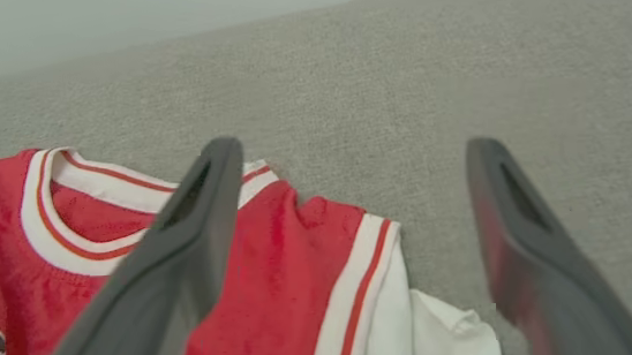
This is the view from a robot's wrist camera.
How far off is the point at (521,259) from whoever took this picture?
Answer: Approximately 8.3 centimeters.
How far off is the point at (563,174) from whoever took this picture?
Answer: Approximately 27.1 centimeters.
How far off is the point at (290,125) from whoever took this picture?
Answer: Approximately 33.5 centimeters.
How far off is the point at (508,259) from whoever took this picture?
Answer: Approximately 8.7 centimeters.
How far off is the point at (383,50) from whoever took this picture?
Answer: Approximately 38.0 centimeters.
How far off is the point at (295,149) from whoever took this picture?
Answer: Approximately 31.8 centimeters.
